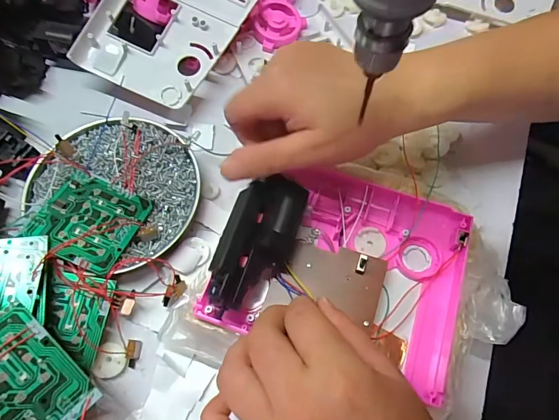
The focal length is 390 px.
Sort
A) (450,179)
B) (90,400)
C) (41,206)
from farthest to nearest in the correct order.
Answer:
(450,179) → (41,206) → (90,400)

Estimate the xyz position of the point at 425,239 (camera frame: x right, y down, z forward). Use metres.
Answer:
(0.106, 0.022, 0.281)

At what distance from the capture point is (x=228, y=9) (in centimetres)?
36.3

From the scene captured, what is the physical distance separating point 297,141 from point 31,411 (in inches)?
8.55

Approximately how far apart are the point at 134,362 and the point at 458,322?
0.749 feet

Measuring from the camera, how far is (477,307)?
264 millimetres

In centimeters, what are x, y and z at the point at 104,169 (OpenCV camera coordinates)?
(-14.4, -3.4, 31.8)

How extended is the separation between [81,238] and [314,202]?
176mm

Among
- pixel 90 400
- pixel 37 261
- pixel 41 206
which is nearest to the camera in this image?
pixel 90 400

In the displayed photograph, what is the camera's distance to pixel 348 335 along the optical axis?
0.222 meters

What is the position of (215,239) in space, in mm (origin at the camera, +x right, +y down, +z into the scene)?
(-52, 24, 317)

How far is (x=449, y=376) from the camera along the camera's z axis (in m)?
0.241

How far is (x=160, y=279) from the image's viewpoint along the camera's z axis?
0.984ft

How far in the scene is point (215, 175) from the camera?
1.118 ft

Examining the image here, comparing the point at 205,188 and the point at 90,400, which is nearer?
the point at 90,400

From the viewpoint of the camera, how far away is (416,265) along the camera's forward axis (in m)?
0.281

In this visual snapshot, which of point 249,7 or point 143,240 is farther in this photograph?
point 249,7

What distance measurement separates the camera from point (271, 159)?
238 millimetres

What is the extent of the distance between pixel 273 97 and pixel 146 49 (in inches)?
7.58

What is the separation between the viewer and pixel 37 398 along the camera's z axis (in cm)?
22.1

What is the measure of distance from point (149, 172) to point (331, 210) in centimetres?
15.4

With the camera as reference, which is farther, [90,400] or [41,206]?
[41,206]
